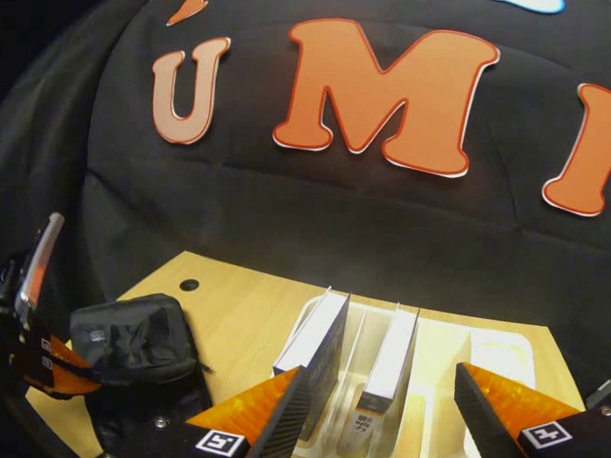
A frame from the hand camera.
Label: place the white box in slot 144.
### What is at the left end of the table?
It is a black fabric bag or pouch.

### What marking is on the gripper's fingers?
Black and white square tags

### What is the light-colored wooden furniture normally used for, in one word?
Working

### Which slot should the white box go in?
The white box should go in slot 144.

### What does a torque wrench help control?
It helps control how tightly a bolt or nut is fastened.

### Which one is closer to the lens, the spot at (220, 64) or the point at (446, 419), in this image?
The point at (446, 419)

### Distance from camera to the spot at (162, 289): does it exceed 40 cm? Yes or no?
Yes

